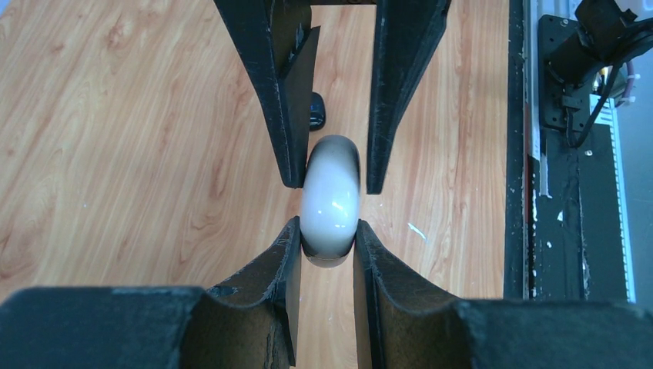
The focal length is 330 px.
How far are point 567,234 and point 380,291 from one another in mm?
454

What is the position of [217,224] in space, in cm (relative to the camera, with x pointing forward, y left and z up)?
(38.8, 13.4, -4.3)

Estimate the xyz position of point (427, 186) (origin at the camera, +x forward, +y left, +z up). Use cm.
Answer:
(42.7, -12.2, 0.2)

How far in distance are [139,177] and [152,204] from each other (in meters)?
0.038

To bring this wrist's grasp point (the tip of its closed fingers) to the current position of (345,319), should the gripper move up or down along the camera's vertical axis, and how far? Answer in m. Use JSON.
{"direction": "down", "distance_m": 0.129}

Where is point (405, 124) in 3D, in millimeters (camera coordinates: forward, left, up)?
(450, -98, 85)

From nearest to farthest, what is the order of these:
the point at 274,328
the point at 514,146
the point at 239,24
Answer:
the point at 274,328 < the point at 239,24 < the point at 514,146

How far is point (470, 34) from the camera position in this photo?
0.507 m

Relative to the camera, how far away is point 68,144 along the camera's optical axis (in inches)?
15.70

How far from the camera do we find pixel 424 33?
89mm

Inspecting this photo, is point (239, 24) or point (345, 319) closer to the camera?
point (239, 24)

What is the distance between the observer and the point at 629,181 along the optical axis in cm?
45.4

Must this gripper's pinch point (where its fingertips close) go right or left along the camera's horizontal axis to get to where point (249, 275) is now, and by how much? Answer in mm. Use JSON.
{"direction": "left", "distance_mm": 20}

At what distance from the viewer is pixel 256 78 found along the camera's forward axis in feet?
0.341

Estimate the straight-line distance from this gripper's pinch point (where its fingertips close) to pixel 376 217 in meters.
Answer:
0.265

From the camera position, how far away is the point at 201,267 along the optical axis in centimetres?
37.2

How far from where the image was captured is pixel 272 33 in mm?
96

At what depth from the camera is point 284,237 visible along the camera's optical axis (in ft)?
0.389

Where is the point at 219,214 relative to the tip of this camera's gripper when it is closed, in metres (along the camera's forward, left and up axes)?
(0.242, 0.131, -0.015)

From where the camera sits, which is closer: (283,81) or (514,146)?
(283,81)

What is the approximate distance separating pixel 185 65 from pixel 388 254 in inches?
17.48

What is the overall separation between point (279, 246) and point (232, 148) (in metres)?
0.333

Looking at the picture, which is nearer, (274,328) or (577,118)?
(274,328)

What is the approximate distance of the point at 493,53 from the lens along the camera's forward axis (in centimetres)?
50.0

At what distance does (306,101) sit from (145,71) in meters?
0.401

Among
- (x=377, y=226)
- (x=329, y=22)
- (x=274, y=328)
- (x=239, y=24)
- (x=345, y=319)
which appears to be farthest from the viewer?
(x=329, y=22)

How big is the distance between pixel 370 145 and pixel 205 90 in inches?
15.24
